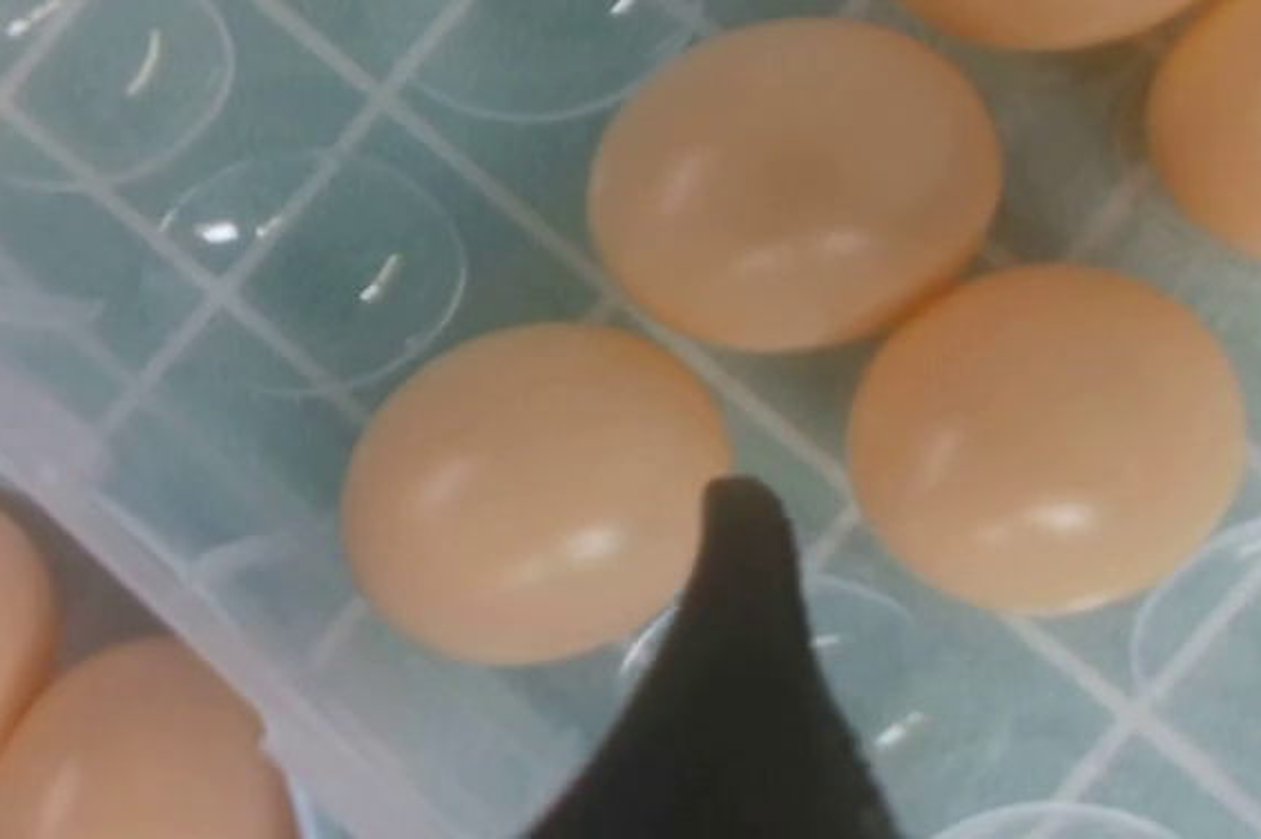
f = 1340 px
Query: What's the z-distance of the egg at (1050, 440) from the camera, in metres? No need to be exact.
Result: 0.16 metres
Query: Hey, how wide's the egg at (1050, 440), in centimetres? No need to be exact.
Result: 5 centimetres
